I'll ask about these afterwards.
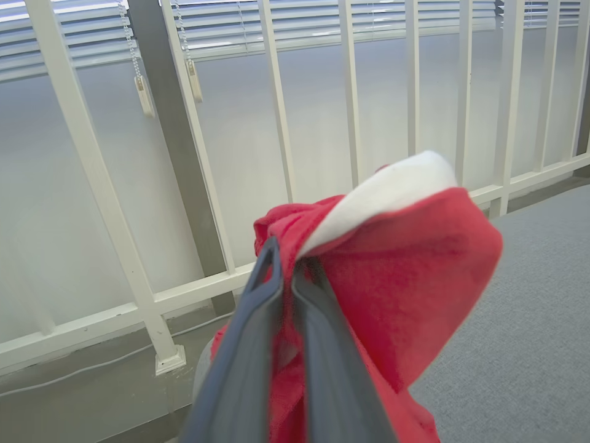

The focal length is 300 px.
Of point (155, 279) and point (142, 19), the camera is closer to point (142, 19).
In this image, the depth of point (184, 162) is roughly 78.3 centimeters.
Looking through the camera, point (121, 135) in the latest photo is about 76.0 centimeters away.
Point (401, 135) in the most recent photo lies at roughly 104.4 centimeters from the camera.
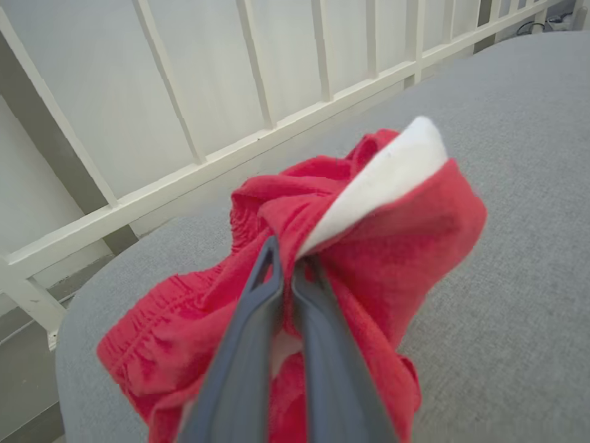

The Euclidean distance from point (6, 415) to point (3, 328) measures 15.0 centimeters.
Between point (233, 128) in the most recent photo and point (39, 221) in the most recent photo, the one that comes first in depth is point (39, 221) in the most recent photo.
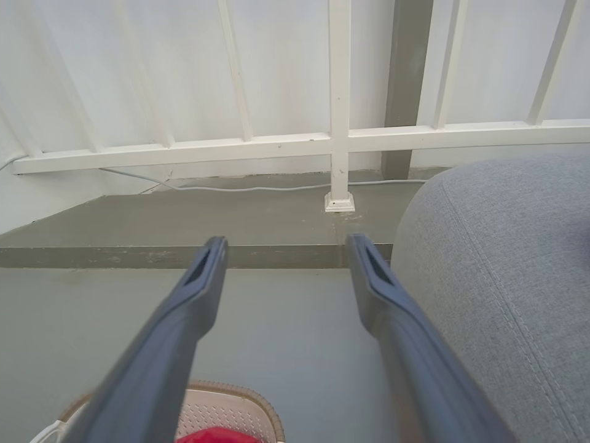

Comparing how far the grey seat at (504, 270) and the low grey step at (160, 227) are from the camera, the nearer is the grey seat.
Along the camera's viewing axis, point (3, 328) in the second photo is 49.2 centimeters out.
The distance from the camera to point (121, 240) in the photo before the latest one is 60.6 centimeters.
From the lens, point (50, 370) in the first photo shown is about 67.7 centimeters away.
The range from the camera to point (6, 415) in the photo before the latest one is 42.2 centimeters.
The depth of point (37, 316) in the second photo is 50.2 centimeters.
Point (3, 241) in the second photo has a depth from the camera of 44.6 centimeters.
